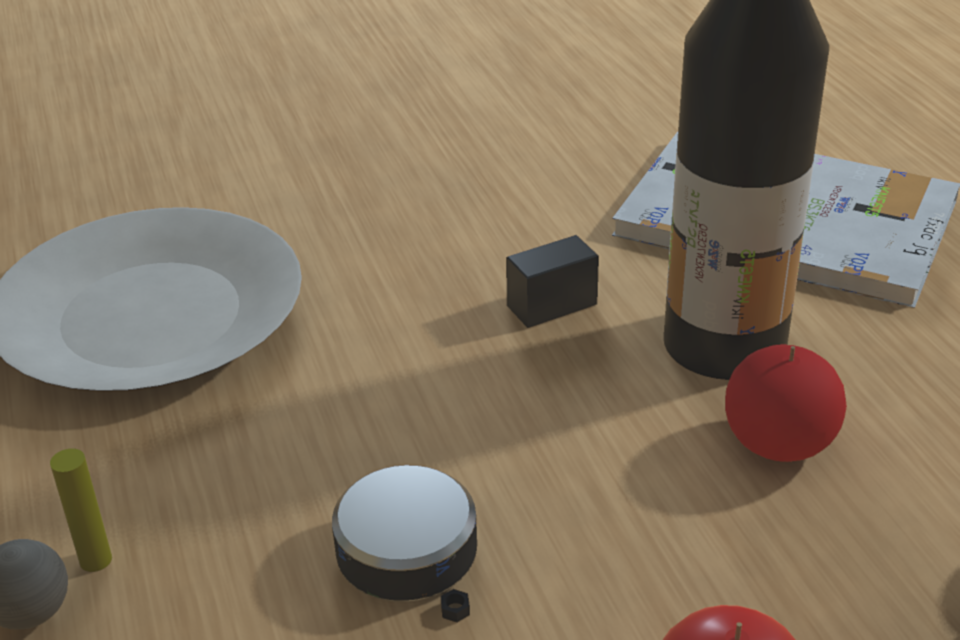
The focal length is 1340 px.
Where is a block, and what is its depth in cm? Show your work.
Position in the image: (552, 280)
Opposite edges: (507, 295), (598, 266)
Apparent size = sqrt((598 - 507)^2 + (295 - 266)^2) = 96 px
Physical size ≈ 7.0 cm
Depth = focal length * physical size / apparent size = 1340 * 7.0 / 96 = 97.7 cm
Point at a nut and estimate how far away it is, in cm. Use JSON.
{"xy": [453, 599], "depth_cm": 77.4}
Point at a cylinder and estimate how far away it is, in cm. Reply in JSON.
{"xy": [81, 509], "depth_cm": 77.3}
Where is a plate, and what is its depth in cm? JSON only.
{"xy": [145, 298], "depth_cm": 102.1}
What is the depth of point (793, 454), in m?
0.835
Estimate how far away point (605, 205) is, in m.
1.117
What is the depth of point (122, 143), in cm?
122.3
